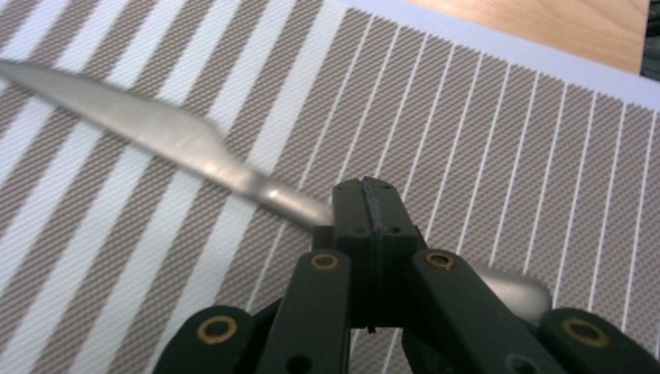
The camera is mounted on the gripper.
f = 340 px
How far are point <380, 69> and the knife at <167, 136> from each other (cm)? That's roughly 9.1 centimetres.
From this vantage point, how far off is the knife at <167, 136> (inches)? 5.2 inches or so.
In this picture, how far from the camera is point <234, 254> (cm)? Somewhere near 12.1 centimetres.
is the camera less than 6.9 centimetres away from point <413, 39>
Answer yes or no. No.
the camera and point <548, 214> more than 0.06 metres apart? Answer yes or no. Yes.
